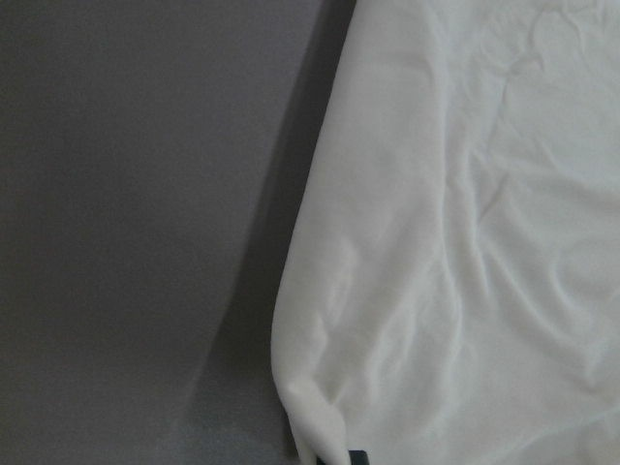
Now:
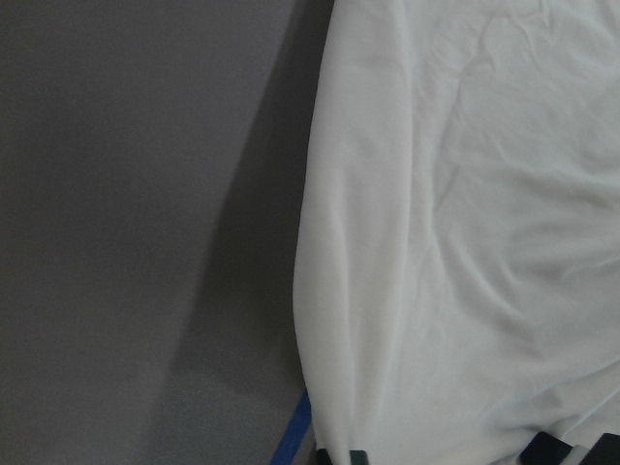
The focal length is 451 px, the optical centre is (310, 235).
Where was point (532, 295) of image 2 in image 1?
[583, 319]
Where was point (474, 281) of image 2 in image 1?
[521, 302]
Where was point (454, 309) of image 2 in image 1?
[500, 334]
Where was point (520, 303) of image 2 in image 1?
[571, 327]
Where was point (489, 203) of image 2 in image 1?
[538, 216]
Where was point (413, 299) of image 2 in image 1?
[455, 323]
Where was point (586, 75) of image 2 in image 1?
out of view
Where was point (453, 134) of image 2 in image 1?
[500, 138]
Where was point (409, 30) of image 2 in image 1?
[454, 22]
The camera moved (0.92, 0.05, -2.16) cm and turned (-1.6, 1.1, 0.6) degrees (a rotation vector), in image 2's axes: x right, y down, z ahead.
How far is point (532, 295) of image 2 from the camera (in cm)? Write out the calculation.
Same point in image 1: (583, 319)
Lens distortion: small
With the camera's turn undone = (583, 319) rotated by (1.6, -1.1, -0.6) degrees = (571, 302)
Shift in x = 571 − 532 = 39 px
Pixels from centre = 571 − 310 = 261 px
Depth = (focal length × move right − pixels from centre × move ahead) / shift = (451 × 0.92 − 261 × (-2.16)) / 39 = (414.92 − (-563.76)) / 39 = 978.68 / 39 = 25.1 cm
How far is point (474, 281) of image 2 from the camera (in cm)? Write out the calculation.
Same point in image 1: (521, 302)
Lens distortion: small
With the camera's turn undone = (521, 302) rotated by (1.6, -1.1, -0.6) degrees = (510, 287)
Shift in x = 510 − 474 = 36 px
Pixels from centre = 510 − 310 = 200 px
Depth = (focal length × move right − pixels from centre × move ahead) / shift = (451 × 0.92 − 200 × (-2.16)) / 36 = (414.92 − (-432)) / 36 = 846.92 / 36 = 23.5 cm
